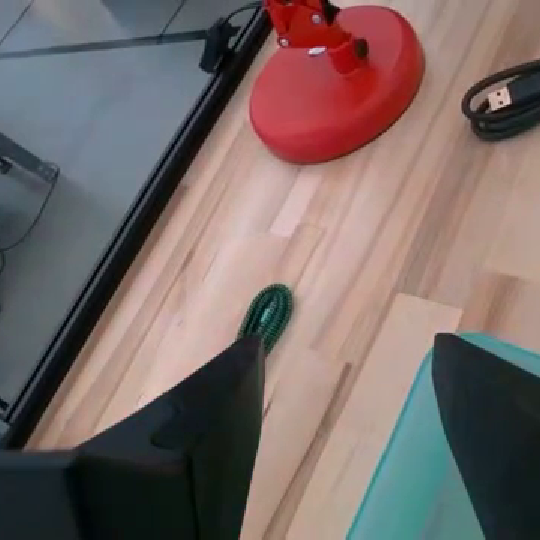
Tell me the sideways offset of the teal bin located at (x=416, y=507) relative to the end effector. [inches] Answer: It's 1.6in to the right.
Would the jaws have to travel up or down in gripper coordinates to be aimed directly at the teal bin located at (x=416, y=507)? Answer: It's down in the gripper's frame.
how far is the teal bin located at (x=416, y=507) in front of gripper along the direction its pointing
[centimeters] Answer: Approx. 8.6cm.
